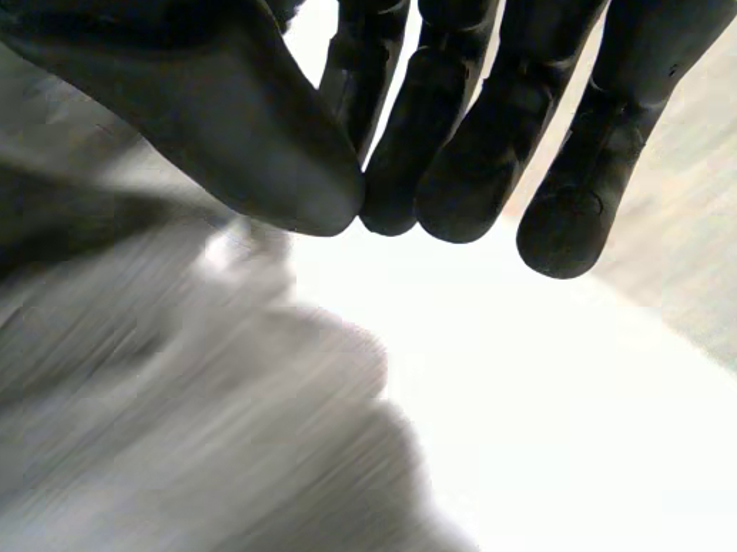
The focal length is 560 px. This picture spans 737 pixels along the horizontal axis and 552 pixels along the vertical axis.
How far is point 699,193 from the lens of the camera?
547 millimetres

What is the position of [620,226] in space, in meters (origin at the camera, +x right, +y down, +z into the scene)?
(0.280, -0.055, 0.614)

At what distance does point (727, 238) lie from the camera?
0.523m

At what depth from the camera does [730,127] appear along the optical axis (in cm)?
52.4

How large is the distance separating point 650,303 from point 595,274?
70 mm

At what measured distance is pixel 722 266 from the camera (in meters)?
0.527

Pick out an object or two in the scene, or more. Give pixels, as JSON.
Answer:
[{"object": "towel", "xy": [147, 484]}]

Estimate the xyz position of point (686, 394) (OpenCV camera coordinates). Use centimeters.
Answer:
(25.0, 9.3, 43.2)

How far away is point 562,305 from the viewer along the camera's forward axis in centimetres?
51.0

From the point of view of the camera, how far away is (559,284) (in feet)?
1.849

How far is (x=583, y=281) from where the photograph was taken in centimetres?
60.4

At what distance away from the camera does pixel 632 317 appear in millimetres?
554
